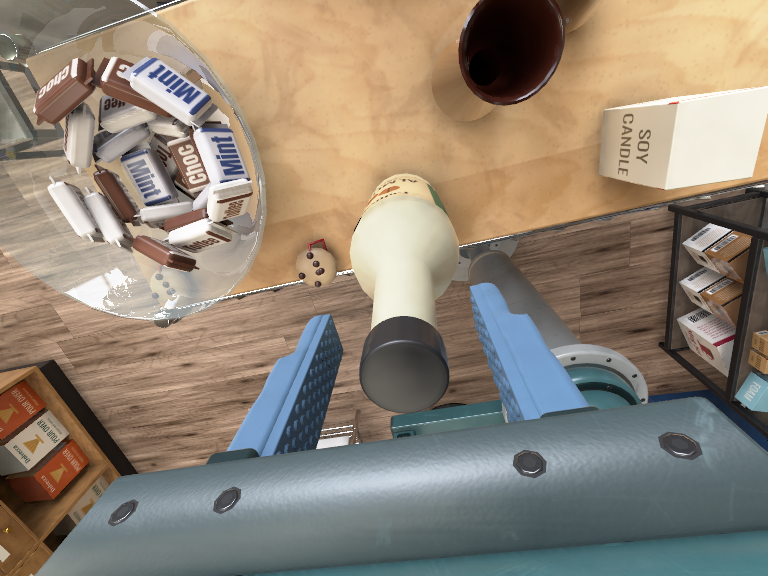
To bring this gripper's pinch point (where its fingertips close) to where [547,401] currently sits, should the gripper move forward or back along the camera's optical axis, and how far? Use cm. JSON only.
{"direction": "back", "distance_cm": 7.3}

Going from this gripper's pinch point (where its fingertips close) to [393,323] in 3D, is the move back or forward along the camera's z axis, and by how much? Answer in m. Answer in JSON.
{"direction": "back", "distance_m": 0.028}

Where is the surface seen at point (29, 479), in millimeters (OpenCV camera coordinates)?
(-1523, 823, 1512)

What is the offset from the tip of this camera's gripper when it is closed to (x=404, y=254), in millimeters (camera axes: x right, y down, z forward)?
(3, -32, 37)

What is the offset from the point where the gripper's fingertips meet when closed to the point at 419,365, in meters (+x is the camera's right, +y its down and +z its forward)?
(0.003, 0.012, -0.036)

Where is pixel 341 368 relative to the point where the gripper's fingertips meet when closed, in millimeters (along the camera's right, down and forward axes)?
(-199, 347, 1425)

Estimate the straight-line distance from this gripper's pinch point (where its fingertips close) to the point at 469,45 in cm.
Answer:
17.0

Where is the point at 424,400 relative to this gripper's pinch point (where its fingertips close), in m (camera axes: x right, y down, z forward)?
(0.006, 0.025, -0.030)

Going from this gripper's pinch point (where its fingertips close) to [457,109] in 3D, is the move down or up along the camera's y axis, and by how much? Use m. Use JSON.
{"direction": "up", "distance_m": 0.161}

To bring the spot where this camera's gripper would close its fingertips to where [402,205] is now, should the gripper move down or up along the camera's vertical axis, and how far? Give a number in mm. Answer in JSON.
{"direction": "up", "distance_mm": 65}

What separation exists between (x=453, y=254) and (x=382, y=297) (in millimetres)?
77

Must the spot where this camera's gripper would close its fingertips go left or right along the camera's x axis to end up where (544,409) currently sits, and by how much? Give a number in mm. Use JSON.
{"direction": "right", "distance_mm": 27}

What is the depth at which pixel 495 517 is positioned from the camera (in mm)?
47

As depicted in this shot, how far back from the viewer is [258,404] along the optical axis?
0.342 feet

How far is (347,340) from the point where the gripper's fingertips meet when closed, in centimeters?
138.9

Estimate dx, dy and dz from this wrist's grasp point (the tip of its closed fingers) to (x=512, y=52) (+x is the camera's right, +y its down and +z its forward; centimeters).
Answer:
(7.3, -16.3, 7.1)

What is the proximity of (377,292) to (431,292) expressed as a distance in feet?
0.083

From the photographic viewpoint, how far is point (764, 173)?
346 millimetres

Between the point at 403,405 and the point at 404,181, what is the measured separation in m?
0.217

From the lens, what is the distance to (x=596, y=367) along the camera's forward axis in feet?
1.398
